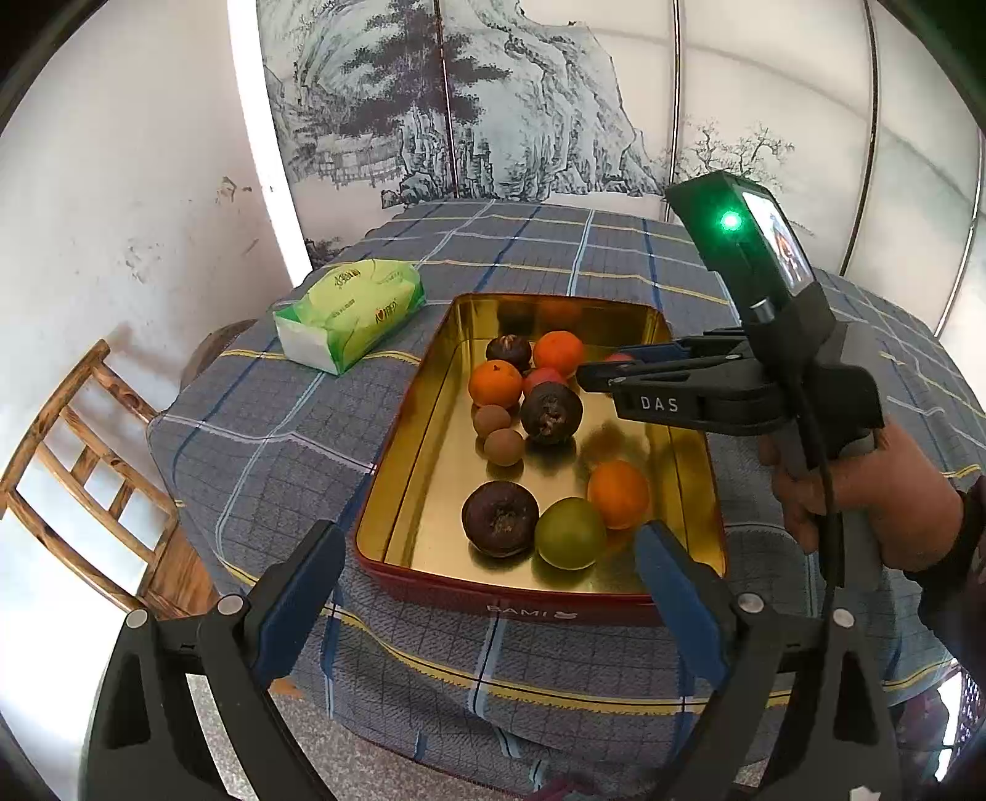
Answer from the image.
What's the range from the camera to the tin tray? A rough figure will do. 21 cm
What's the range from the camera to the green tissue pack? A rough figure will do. 32 cm
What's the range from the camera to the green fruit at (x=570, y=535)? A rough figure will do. 17 cm
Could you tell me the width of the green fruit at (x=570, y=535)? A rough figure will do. 4 cm
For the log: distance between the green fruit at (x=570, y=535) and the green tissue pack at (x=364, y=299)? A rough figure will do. 27 cm
